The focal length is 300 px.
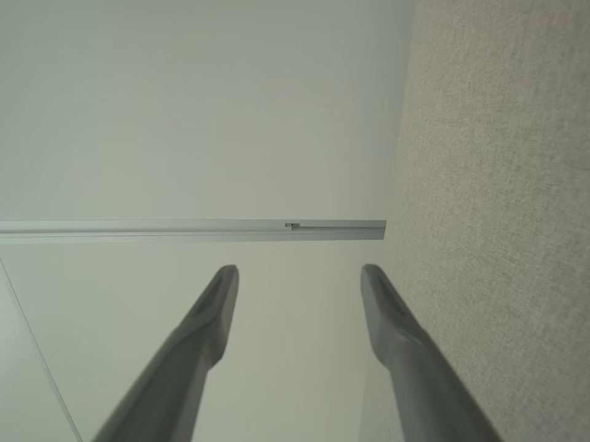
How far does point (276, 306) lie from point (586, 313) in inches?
29.89

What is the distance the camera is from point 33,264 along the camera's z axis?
0.753 meters

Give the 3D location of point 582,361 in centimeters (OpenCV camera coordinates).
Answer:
(12.8, 6.3, 12.6)

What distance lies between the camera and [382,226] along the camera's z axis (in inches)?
29.97

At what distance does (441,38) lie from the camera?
27.4 cm

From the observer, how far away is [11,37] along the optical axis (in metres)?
0.577

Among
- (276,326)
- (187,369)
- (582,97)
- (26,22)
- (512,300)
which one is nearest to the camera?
(187,369)

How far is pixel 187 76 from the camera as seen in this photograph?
0.624 meters

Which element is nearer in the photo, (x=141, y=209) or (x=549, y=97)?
(x=549, y=97)

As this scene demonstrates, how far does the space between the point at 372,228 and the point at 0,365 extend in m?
1.200

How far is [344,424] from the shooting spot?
1021 millimetres

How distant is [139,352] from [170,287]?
0.264m

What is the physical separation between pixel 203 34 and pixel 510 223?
0.632 metres

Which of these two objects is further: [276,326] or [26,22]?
[276,326]

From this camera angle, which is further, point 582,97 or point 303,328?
point 303,328

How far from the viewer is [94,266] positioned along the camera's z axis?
765 millimetres

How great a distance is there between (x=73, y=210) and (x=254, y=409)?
814mm

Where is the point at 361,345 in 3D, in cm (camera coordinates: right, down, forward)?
(20.0, 37.8, 89.2)

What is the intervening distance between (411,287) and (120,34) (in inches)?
26.88

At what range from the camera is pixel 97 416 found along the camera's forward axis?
0.952 metres

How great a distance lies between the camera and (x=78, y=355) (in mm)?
867

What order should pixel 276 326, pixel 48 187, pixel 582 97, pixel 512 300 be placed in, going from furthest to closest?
1. pixel 276 326
2. pixel 48 187
3. pixel 512 300
4. pixel 582 97

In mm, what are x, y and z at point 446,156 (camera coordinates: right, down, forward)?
(123, -52, 250)
